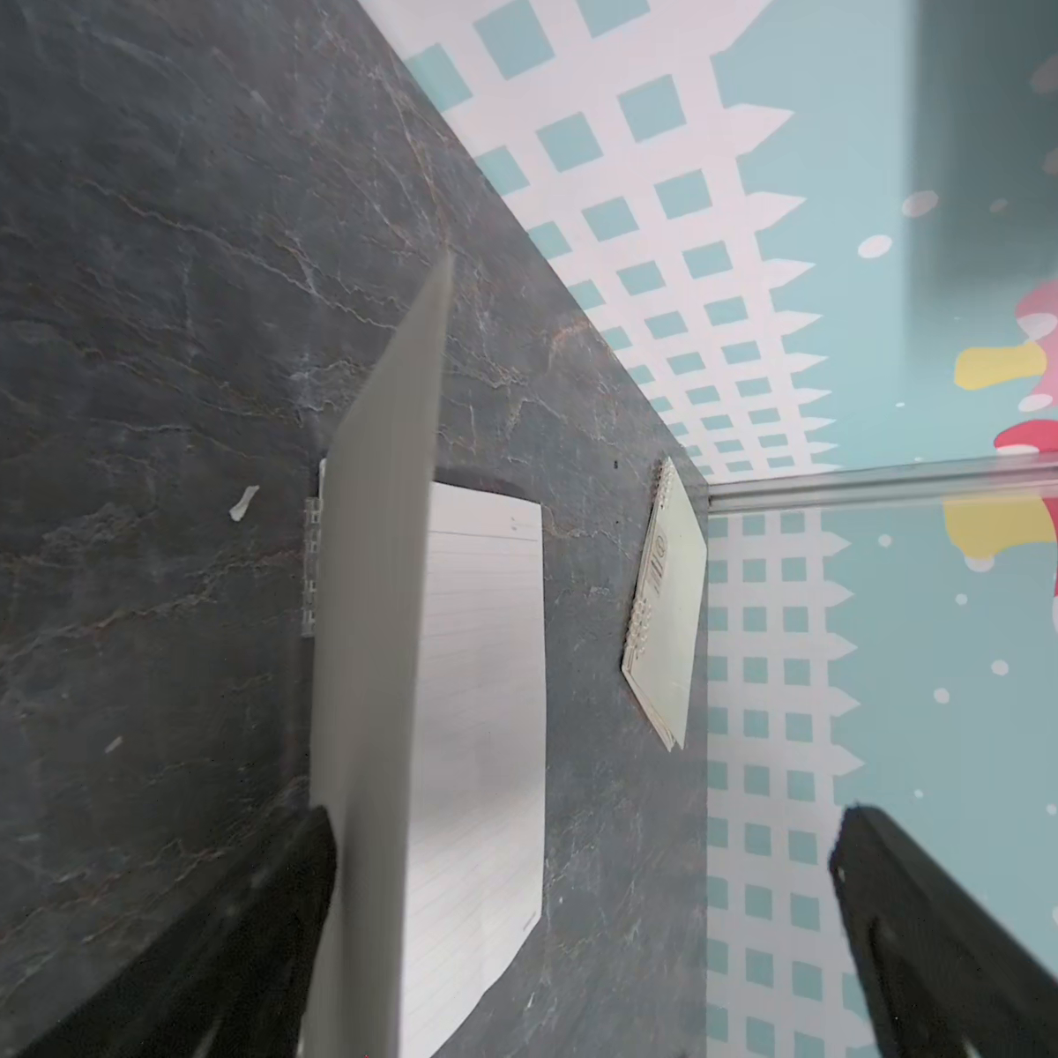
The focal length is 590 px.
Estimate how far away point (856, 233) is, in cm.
39.0
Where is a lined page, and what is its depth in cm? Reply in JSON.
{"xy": [480, 703], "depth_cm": 29.2}
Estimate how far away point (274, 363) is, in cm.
19.9
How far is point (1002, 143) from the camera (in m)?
0.325
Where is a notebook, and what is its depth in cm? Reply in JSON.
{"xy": [657, 666], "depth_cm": 49.9}
